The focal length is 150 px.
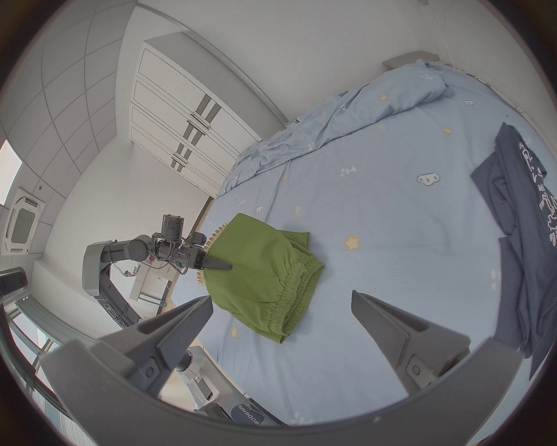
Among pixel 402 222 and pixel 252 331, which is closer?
pixel 402 222

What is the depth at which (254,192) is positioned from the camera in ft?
2.67

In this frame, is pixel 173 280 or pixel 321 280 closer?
pixel 321 280

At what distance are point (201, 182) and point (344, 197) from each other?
234.7 cm

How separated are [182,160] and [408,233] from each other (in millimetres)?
2398

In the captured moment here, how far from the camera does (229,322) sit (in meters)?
0.43

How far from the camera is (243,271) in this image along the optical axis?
0.35m

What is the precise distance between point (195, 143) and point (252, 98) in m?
0.81

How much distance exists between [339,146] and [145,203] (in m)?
3.34

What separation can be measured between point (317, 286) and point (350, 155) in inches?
16.69

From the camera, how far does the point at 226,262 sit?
0.36 meters

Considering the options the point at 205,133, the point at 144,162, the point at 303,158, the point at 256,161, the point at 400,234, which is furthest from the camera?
the point at 144,162

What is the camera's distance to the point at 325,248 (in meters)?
0.35

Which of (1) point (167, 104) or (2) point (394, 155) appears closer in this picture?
(2) point (394, 155)

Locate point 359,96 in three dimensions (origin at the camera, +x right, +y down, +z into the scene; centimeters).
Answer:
(35.7, -55.4, 48.7)

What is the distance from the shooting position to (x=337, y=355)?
0.21 metres

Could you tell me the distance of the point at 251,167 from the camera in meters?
0.94

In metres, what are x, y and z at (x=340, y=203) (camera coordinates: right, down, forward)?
(0.169, -0.053, 0.388)

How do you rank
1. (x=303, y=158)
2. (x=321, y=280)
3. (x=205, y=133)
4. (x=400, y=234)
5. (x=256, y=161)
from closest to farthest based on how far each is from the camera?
(x=400, y=234) → (x=321, y=280) → (x=303, y=158) → (x=256, y=161) → (x=205, y=133)

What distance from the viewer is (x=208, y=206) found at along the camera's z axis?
365.5cm

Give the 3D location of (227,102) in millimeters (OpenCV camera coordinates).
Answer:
(-428, -1031, 1041)

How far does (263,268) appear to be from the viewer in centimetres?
34.2

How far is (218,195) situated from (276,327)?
130.1 centimetres
